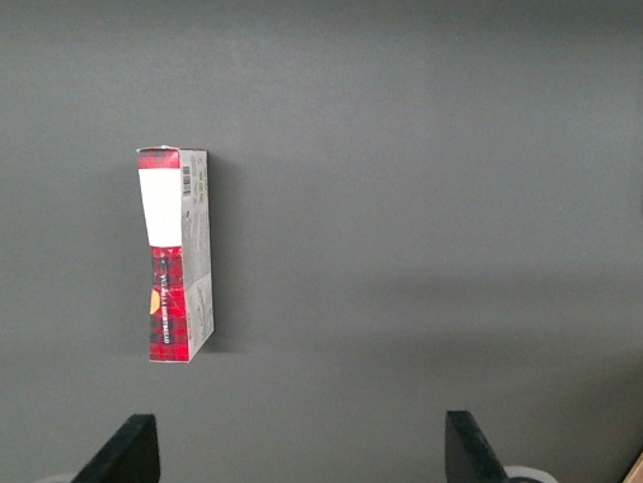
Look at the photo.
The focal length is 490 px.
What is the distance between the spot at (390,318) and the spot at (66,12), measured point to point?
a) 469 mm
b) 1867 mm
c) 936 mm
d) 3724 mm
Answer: a) 469 mm
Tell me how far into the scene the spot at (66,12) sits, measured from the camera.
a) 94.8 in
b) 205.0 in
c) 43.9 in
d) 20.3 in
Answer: d) 20.3 in
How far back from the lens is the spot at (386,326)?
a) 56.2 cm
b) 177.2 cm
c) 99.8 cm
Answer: a) 56.2 cm
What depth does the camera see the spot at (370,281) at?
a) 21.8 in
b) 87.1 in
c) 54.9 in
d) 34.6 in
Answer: a) 21.8 in
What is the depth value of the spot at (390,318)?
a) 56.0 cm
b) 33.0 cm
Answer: a) 56.0 cm
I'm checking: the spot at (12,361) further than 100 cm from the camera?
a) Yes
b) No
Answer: b) No
